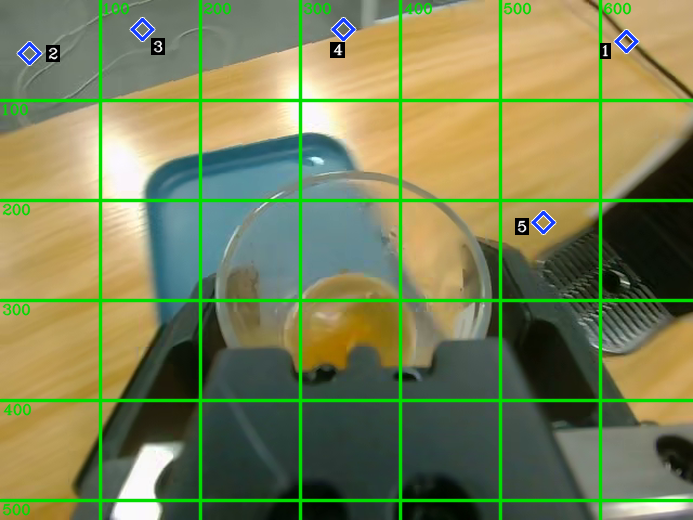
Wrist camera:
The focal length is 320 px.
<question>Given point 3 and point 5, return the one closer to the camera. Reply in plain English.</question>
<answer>The nearer one is point 5.</answer>
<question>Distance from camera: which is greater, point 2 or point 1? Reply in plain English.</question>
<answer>Point 2 sits farther back.</answer>
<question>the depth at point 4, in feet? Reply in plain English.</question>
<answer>Around 5.2 feet.</answer>
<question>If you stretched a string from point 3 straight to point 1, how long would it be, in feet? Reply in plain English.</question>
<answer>Close to 6.7 feet.</answer>
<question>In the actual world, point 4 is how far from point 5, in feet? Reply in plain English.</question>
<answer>Estimated: 5.9 feet.</answer>
